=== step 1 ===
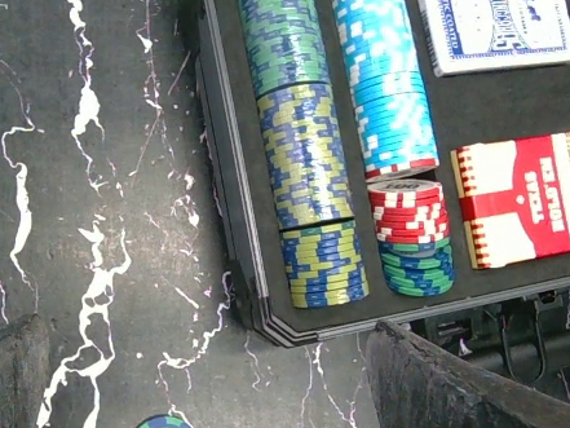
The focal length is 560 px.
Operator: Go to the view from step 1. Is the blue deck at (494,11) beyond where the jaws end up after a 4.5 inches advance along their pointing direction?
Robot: yes
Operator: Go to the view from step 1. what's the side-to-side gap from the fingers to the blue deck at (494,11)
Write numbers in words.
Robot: six inches right
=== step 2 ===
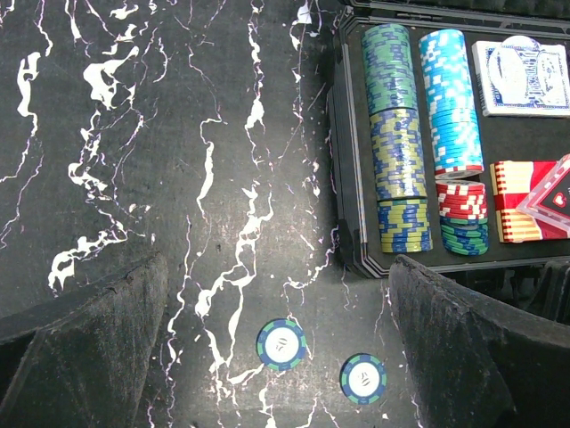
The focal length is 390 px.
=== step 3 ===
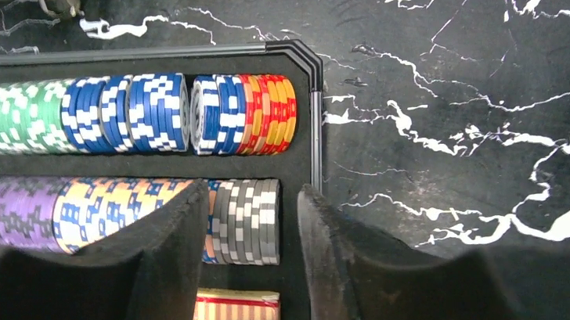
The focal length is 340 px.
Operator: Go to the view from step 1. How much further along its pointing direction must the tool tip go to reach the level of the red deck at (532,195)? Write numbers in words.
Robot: five inches
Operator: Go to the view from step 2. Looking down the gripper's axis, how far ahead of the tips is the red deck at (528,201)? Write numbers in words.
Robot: five inches
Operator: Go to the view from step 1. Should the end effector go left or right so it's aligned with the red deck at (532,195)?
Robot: right
